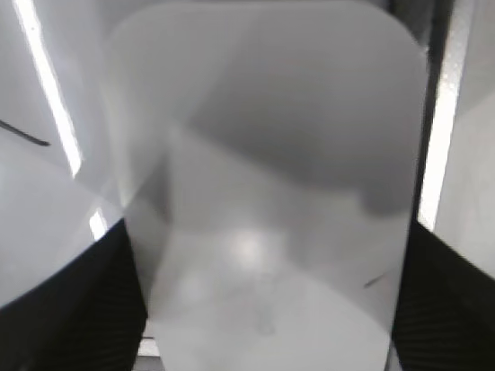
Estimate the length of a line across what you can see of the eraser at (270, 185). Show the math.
Physical size ≈ 5.5 cm
Endpoints: (140, 185), (413, 185)
Size in pixels = 413 - 140 = 273 px
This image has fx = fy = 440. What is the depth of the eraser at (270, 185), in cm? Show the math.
Depth = focal length · physical size / size in pixels = 440 · 5.5 / 273 = 8.9 cm
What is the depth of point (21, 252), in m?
0.151
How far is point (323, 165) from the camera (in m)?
0.086
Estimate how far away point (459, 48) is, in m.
0.108
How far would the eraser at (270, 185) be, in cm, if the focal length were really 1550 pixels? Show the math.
Depth = focal length · physical size / size in pixels = 1550 · 5.5 / 273 = 31.2 cm
